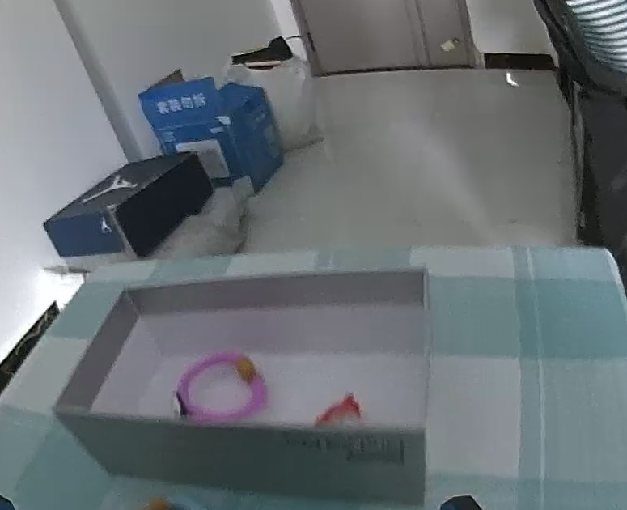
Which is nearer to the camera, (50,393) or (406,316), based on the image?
(406,316)

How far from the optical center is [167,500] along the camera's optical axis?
22.3 cm

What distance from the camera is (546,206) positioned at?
1.16 meters

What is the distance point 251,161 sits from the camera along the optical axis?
1.45 meters

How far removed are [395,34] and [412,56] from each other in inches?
5.23

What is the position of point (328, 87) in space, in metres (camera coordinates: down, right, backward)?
(-0.795, 0.093, -2.275)

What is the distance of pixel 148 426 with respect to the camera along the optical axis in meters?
0.20

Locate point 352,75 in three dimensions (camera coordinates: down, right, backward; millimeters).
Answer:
(-890, 213, -2368)

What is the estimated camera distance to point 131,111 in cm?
139.7

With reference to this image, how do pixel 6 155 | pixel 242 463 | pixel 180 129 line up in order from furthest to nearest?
pixel 180 129
pixel 6 155
pixel 242 463

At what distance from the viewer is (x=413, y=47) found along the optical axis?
2.27 meters

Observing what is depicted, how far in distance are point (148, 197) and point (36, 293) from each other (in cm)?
36.4

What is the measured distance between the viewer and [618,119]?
1.217ft

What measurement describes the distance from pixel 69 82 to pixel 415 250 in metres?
1.16

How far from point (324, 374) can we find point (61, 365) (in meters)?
0.21

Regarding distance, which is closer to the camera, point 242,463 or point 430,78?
point 242,463

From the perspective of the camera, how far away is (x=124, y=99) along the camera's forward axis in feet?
4.50

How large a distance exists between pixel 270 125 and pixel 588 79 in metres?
1.26

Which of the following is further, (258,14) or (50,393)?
(258,14)

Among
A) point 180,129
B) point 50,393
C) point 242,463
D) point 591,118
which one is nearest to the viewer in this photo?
point 242,463

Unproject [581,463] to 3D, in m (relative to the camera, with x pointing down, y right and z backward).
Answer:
(0.091, 0.135, -0.203)

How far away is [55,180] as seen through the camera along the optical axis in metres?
1.12

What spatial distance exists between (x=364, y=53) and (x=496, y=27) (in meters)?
0.68
